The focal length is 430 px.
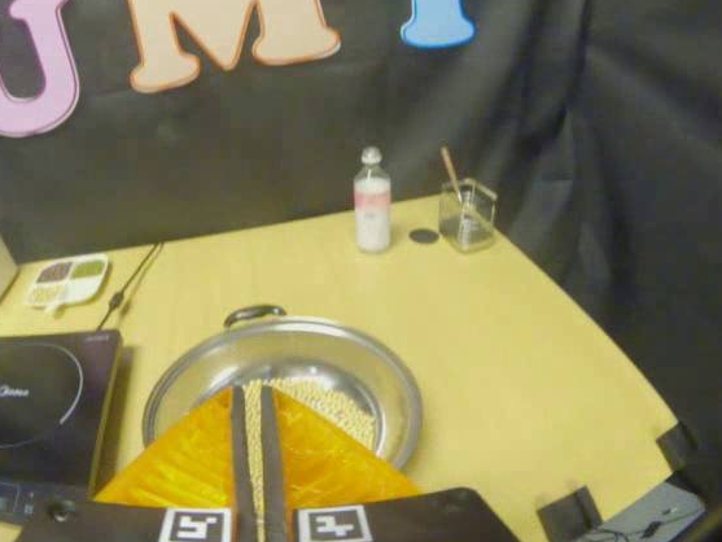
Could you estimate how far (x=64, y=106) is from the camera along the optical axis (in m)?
0.510

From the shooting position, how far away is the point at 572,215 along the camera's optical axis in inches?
37.98

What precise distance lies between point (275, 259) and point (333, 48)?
1.442 feet

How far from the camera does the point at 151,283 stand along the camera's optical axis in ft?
2.164

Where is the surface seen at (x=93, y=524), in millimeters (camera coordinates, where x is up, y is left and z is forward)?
(-60, 45, 55)

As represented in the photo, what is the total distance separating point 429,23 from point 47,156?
765 millimetres

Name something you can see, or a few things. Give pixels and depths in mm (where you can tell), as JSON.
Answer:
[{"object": "small bottle", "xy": [372, 200], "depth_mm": 666}, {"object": "steel pot", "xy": [281, 380]}, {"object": "pale wooden table", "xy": [526, 366], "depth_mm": 500}, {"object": "black cord", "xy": [116, 300]}, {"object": "induction cooktop", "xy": [14, 418], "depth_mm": 323}, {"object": "glass jar", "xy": [467, 214]}]

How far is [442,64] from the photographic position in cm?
71.3

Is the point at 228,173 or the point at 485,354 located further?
the point at 228,173

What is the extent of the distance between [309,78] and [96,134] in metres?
0.394

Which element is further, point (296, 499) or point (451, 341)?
point (451, 341)

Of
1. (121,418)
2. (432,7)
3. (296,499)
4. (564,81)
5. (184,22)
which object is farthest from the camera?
(564,81)

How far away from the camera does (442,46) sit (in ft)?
2.252

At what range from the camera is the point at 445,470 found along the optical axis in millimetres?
383

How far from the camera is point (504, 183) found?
926mm

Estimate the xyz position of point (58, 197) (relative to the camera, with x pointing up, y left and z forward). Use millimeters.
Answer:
(143, 546, 602)

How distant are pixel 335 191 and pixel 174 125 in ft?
1.123

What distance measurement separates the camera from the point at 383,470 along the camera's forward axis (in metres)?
0.101
